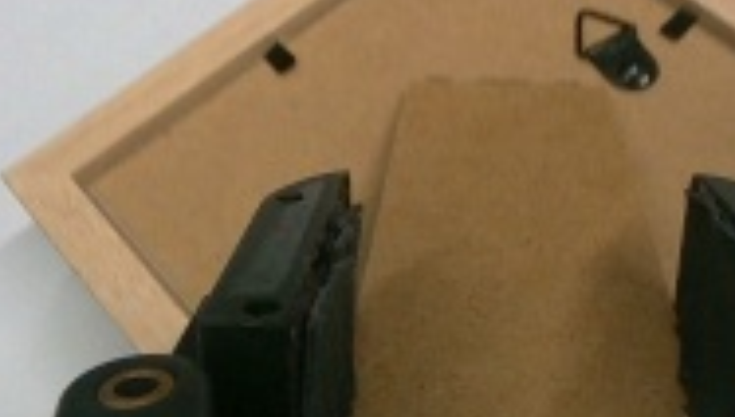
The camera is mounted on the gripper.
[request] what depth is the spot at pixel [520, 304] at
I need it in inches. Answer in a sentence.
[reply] The spot at pixel [520, 304] sits 4.0 inches from the camera.
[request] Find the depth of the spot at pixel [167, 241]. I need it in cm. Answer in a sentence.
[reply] Measured from the camera, the spot at pixel [167, 241] is 14.4 centimetres away.
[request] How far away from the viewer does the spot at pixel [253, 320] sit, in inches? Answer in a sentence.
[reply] The spot at pixel [253, 320] sits 2.9 inches from the camera.
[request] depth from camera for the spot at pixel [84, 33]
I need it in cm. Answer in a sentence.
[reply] From the lens, the spot at pixel [84, 33] is about 20.6 centimetres away.
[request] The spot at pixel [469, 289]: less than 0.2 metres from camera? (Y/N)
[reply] Y
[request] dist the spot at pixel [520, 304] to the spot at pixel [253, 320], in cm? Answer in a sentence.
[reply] Measured in 3D, the distance from the spot at pixel [520, 304] to the spot at pixel [253, 320] is 4.0 centimetres.
